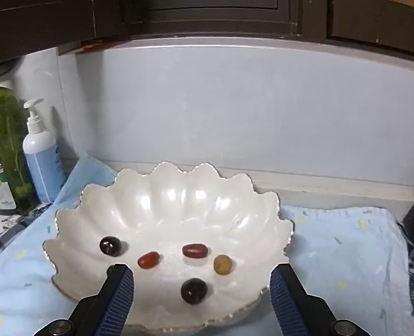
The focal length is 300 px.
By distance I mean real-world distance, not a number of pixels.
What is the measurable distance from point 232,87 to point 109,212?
246 millimetres

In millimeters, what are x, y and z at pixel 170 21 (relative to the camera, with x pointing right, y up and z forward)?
(-65, 270, 498)

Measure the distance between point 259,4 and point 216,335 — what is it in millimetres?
505

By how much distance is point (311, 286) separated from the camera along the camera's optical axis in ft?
1.042

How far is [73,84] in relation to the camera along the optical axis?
43.7cm

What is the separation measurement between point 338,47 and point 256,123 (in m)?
0.174

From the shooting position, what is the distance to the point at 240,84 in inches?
15.59

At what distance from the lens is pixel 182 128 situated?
1.455 feet

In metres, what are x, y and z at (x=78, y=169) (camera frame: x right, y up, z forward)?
(-0.219, -0.001, 0.477)

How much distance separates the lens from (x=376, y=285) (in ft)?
1.015

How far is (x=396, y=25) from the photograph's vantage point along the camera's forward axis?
14.18 inches

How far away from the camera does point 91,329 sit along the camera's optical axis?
7.3cm

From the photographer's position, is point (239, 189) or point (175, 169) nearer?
point (239, 189)

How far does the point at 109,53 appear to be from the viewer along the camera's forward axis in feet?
1.323

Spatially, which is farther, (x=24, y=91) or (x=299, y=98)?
(x=24, y=91)

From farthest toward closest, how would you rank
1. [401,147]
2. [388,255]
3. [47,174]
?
[47,174] → [401,147] → [388,255]

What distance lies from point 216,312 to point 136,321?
83mm
